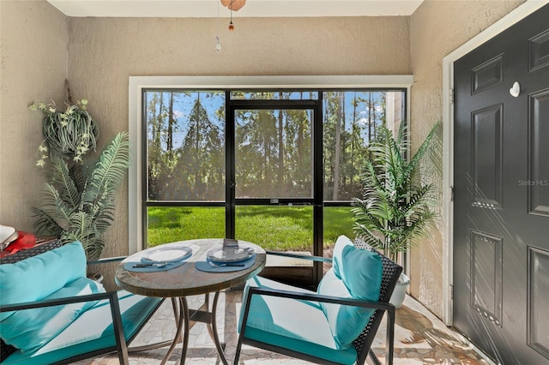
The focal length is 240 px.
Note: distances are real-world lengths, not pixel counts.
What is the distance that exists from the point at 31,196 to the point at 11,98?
0.86 m

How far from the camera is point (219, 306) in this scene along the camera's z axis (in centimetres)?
230

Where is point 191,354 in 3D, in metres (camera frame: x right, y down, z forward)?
(-0.57, 1.19, 1.70)

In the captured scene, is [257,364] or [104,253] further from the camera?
[104,253]

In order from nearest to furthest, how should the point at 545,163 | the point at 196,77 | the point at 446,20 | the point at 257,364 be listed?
1. the point at 545,163
2. the point at 257,364
3. the point at 446,20
4. the point at 196,77

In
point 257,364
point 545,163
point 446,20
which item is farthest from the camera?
point 446,20

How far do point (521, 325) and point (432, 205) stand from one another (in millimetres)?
957

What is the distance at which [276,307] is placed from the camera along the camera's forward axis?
1470 millimetres

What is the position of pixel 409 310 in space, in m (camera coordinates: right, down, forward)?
(1.25, 1.18, 2.26)

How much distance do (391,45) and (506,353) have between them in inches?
107

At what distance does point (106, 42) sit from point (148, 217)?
1898mm

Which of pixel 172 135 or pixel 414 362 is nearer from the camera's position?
pixel 414 362

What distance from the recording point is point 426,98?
231 centimetres

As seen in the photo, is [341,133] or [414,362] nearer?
[414,362]

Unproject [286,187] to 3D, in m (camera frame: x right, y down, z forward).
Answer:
(0.12, 0.05, 2.64)

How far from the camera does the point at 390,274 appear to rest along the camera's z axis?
1217 mm

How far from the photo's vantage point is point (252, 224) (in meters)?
2.66

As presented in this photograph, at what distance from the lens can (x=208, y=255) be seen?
4.92ft

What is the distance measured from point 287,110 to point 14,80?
242 centimetres

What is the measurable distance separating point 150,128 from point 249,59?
1.29 metres

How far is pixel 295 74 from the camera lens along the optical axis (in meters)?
2.57

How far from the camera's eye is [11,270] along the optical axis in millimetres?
1129

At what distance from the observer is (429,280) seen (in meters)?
2.27
